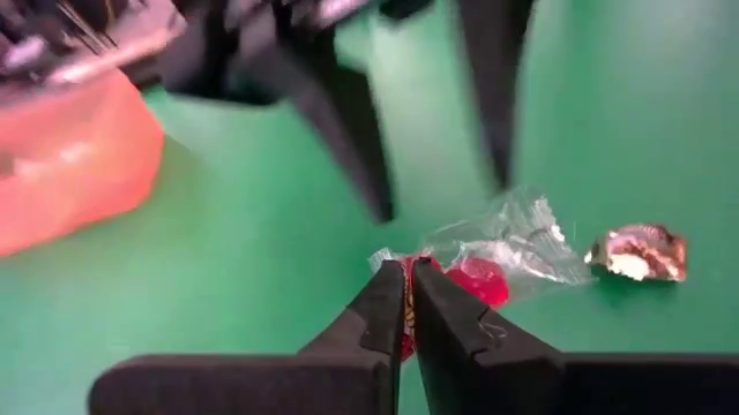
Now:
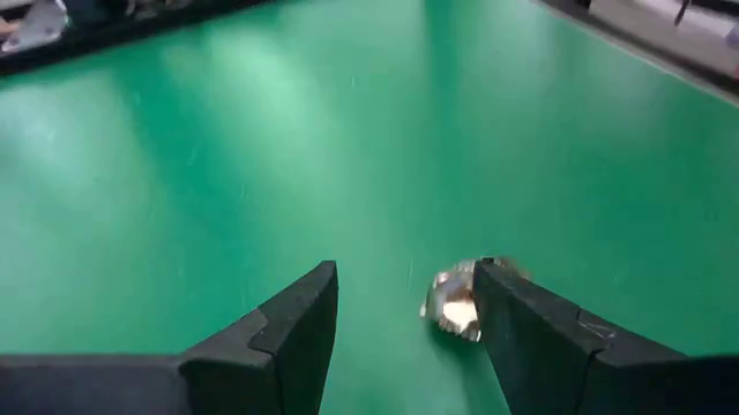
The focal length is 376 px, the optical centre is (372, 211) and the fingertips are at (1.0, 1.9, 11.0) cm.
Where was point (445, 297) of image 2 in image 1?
[611, 251]
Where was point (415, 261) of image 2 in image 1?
[579, 221]
